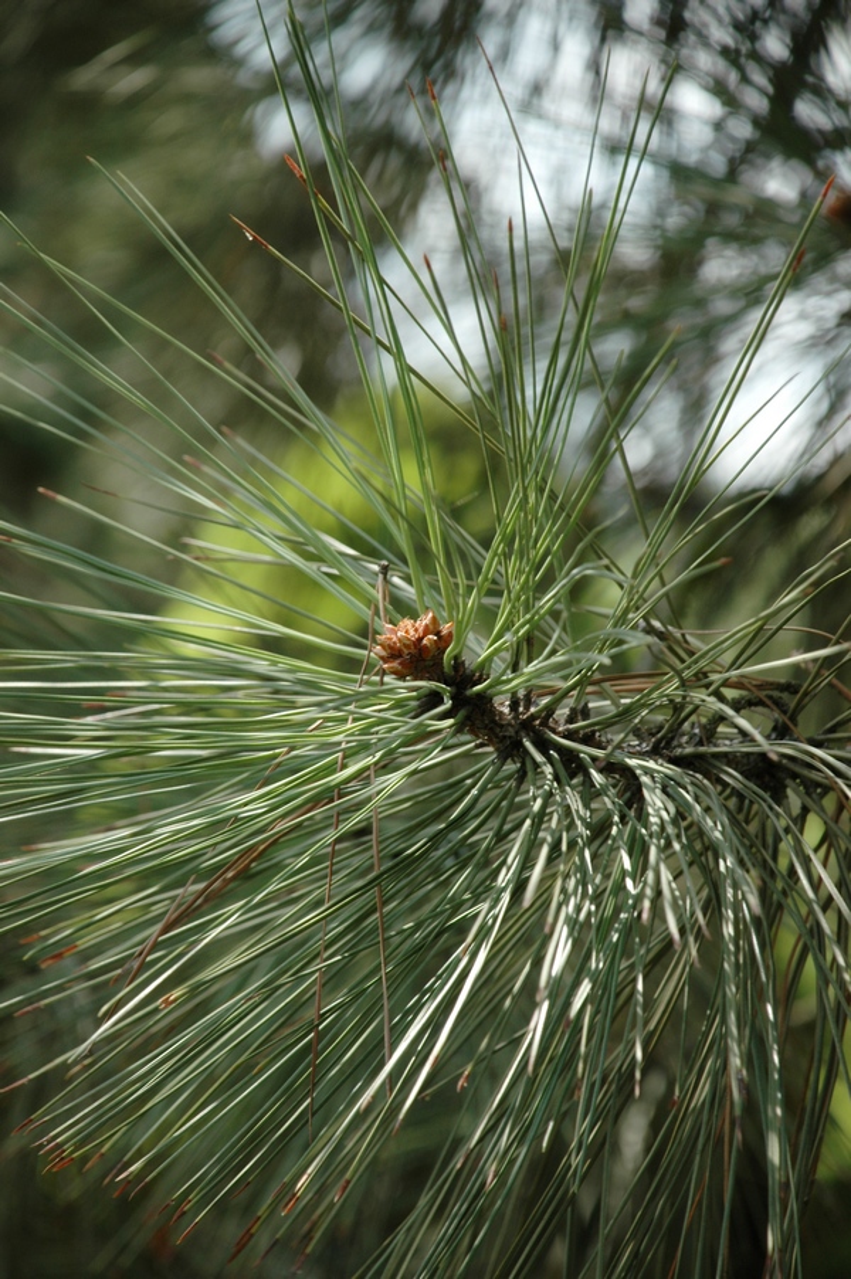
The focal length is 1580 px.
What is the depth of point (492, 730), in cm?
49.1
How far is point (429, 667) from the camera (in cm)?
48.4
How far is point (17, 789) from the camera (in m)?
0.46
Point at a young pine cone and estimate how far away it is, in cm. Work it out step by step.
Pixel: (414, 647)
Opposite edges: (380, 661), (453, 630)
Size in pixels = sqrt((453 - 380)^2 + (661 - 630)^2) = 79 px
Physical size: about 2.4 cm
Distance = focal length * physical size / size in pixels = 1580 * 2.4 / 79 = 48.0 cm
